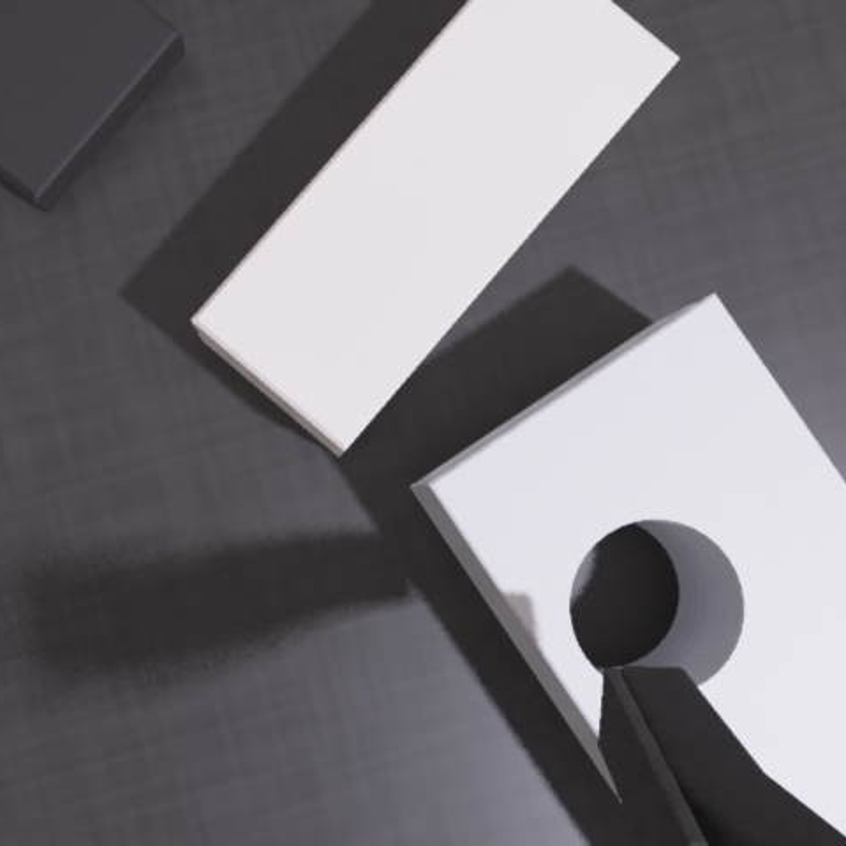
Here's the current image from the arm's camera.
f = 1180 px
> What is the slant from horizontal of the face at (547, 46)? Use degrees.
0°.
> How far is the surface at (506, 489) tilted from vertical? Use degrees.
90°.
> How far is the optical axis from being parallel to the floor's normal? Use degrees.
7°.
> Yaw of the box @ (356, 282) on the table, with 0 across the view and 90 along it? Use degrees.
50°.
